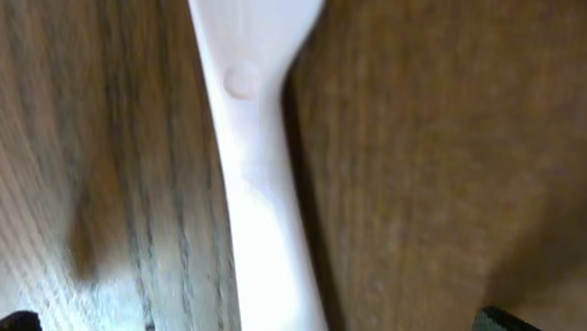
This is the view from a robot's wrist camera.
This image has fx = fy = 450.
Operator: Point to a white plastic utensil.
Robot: (266, 201)
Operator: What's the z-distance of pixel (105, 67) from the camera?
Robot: Looks like 80 mm.
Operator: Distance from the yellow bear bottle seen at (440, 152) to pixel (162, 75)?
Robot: I don't see a yellow bear bottle.
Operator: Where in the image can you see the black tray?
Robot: No black tray in view, so I can't say.
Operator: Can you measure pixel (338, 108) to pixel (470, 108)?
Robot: Somewhere around 24 mm.
